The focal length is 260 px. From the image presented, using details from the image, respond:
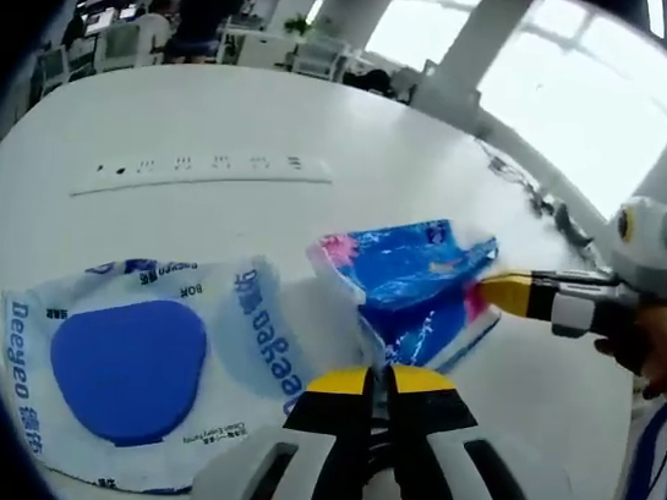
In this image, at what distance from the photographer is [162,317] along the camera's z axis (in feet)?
0.382

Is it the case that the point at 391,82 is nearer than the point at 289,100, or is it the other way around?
the point at 289,100

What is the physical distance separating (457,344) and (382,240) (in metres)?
0.088

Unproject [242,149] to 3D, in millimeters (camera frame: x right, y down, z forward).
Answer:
(-107, -114, 271)

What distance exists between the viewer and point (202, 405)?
0.097 meters

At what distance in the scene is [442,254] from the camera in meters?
0.177

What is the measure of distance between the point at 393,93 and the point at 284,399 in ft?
8.187

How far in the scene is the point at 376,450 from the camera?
0.356 ft

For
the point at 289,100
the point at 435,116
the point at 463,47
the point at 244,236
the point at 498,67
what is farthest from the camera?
the point at 463,47

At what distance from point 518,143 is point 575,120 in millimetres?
603

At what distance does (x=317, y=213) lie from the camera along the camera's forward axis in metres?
0.236

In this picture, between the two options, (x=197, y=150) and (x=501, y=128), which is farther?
(x=501, y=128)

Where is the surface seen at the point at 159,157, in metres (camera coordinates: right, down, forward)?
(-0.188, -0.097, 0.218)

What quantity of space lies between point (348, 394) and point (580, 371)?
36.3 centimetres

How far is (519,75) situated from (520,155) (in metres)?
0.824

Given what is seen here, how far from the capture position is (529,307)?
0.140m

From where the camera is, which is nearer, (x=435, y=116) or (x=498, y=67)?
(x=435, y=116)

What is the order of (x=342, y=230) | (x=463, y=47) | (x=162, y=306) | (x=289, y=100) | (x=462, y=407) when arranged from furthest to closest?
(x=463, y=47) → (x=289, y=100) → (x=342, y=230) → (x=162, y=306) → (x=462, y=407)

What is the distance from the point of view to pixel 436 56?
7.292 ft

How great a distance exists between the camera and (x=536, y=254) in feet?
1.231

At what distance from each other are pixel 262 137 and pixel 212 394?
0.294 m

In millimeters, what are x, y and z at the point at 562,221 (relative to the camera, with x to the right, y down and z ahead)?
(763, -103, 621)

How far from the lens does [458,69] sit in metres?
1.977
